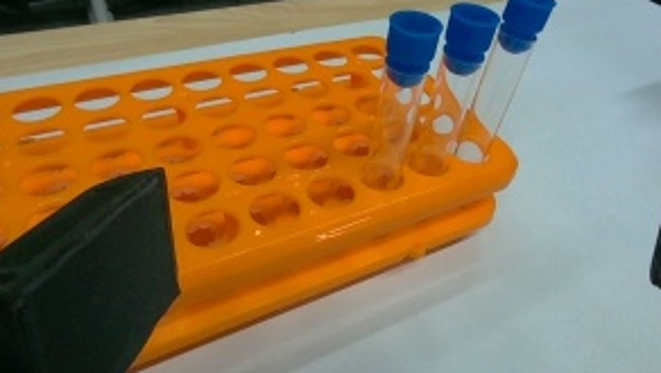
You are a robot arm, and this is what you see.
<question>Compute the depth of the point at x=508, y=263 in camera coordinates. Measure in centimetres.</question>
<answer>22.9 cm</answer>
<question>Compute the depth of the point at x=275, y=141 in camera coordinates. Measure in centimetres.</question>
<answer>20.5 cm</answer>
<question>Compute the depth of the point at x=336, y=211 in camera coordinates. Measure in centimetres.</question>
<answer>18.1 cm</answer>
